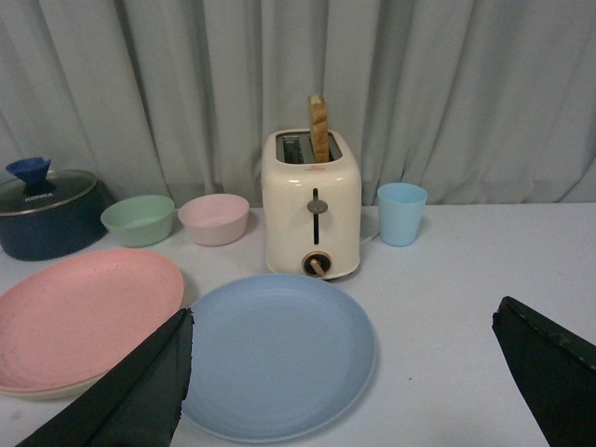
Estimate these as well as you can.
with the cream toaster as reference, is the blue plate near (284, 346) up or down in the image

down

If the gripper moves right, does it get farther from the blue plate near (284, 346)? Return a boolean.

True

